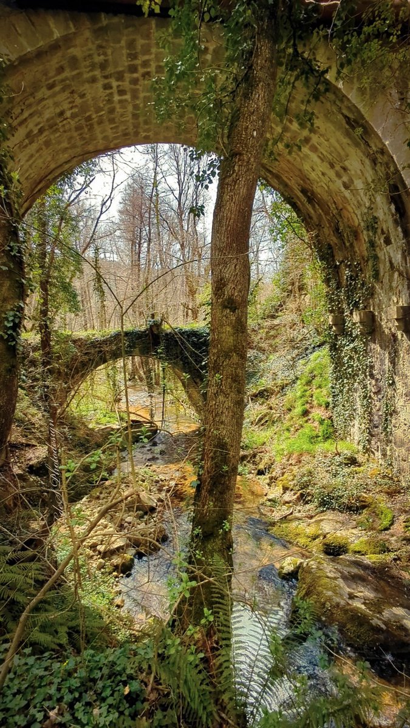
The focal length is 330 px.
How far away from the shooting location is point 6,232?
330 cm

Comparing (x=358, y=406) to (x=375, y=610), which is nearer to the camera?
(x=375, y=610)

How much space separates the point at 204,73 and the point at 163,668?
433 cm

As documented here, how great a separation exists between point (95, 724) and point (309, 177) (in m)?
6.37

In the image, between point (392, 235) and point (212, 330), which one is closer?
point (212, 330)

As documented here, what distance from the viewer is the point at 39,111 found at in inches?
153

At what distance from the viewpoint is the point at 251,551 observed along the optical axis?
4570mm

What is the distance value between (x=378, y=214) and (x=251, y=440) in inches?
197

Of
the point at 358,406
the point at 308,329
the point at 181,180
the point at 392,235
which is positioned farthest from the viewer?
the point at 181,180

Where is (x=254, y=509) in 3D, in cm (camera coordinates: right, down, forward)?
(89, 261, 584)

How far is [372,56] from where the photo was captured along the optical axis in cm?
319

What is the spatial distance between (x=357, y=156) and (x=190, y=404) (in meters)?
4.11

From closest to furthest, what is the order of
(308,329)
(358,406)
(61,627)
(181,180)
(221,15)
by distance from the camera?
(61,627)
(221,15)
(358,406)
(308,329)
(181,180)

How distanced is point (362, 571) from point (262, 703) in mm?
2298

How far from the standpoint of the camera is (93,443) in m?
6.82

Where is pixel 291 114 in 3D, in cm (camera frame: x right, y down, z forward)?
(111, -318, 416)

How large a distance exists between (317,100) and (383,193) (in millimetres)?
1775

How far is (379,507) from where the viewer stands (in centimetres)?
447

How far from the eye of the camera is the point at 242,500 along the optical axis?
19.9 feet

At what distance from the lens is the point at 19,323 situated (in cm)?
341

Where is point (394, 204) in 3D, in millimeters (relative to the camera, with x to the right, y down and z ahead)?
(2356, -1990, 4059)

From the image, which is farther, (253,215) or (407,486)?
(253,215)

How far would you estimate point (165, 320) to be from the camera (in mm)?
2623
